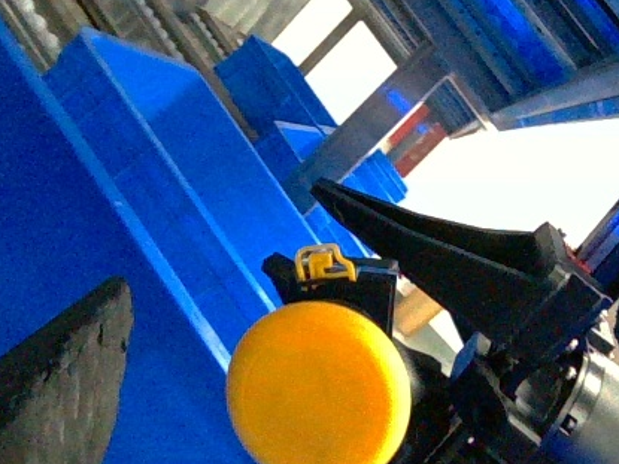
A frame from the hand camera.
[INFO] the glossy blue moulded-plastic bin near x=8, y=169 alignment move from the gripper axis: 0.222 m to the left / 0.134 m down.
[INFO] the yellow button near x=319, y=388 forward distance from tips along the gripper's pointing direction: 0.014 m.
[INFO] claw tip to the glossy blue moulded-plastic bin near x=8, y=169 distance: 0.384 m.
